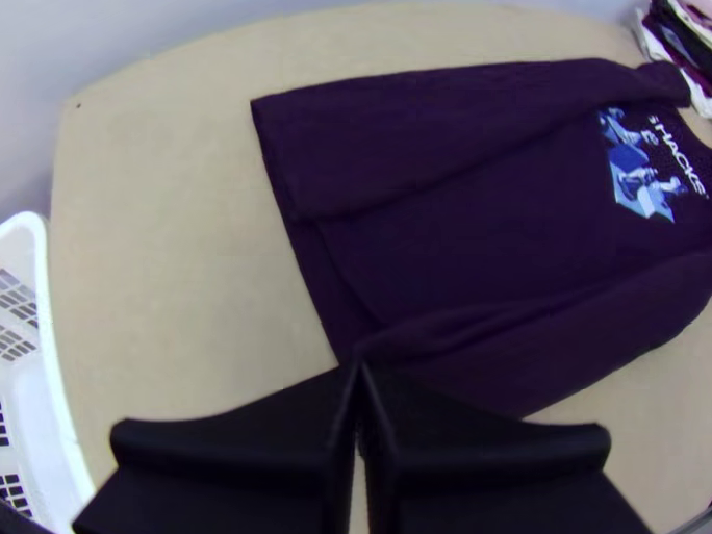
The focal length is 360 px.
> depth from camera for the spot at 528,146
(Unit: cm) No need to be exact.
28cm, roughly.
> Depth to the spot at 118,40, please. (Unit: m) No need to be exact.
I'd estimate 0.30m.
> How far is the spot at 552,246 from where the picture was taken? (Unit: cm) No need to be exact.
Its depth is about 25cm.
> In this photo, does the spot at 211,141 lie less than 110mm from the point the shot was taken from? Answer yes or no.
no
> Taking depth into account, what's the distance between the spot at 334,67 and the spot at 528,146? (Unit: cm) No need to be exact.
About 19cm.
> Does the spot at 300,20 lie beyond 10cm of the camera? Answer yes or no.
yes
